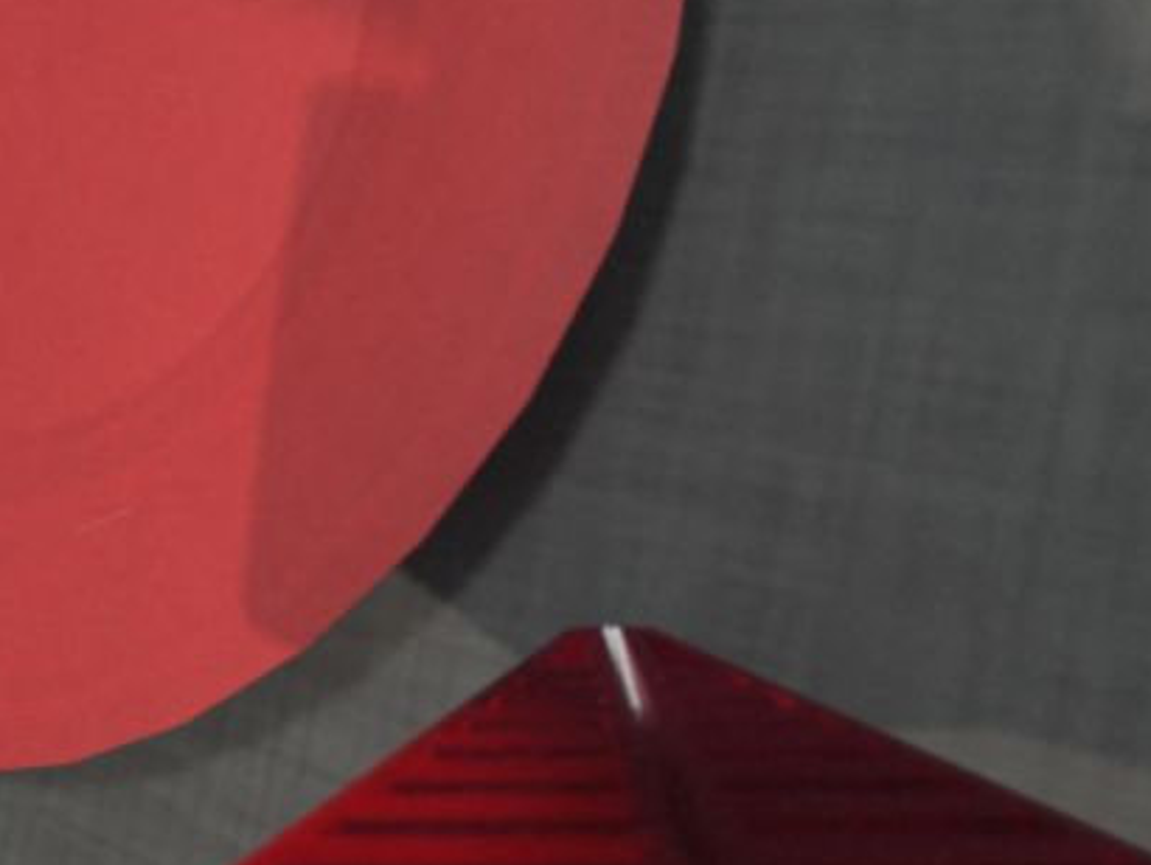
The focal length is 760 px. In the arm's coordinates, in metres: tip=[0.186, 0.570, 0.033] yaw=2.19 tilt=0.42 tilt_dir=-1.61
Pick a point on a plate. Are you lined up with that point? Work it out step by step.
Plate: pixel (169, 130)
Where the gripper would land: (620, 672)
Offset right in the picture ≈ -0.072 m
Offset up in the picture ≈ 0.080 m
Picture right, in the arm's axes = (cos(yaw), sin(yaw)) = (cos(2.19), sin(2.19)) = (-0.580, 0.814)
Picture up, in the arm's axes = (-sin(yaw), cos(yaw)) = (-0.814, -0.580)
Move = offset right × picture right + offset up × picture up = -0.072 × (-0.580, 0.814) + 0.080 × (-0.814, -0.580) = (-0.023, -0.105) m
Goal = tip + move = (0.186, 0.570) + (-0.023, -0.105) = (0.163, 0.465) m
Distance to move = √((-0.023)² + (-0.105)²) = 0.107 m
Lined up (within 0.02 m)? 0.107 ≥ 0.02, so no
